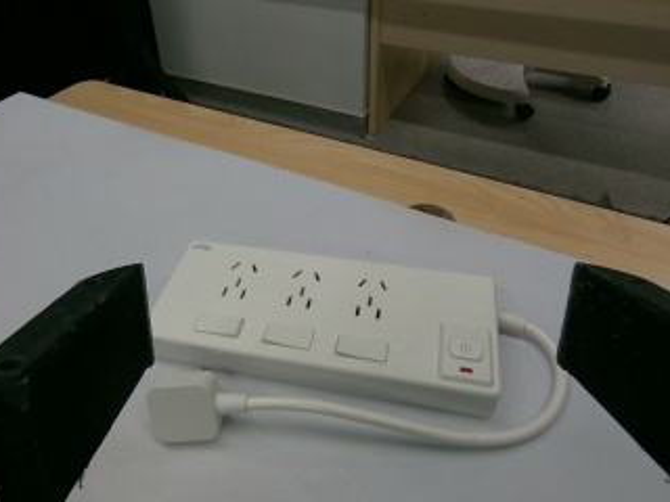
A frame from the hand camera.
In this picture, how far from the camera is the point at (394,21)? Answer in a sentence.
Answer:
The depth of the point at (394,21) is 1367mm.
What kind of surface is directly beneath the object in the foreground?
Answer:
It rests on a plain white sheet covering part of a light wooden tabletop.
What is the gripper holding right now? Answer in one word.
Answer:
Nothing
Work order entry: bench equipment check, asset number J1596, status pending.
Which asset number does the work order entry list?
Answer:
Asset number J1596
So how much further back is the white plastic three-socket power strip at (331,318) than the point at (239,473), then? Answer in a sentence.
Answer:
Seen from the camera, the white plastic three-socket power strip at (331,318) lies further off than the point at (239,473) by about 41mm.
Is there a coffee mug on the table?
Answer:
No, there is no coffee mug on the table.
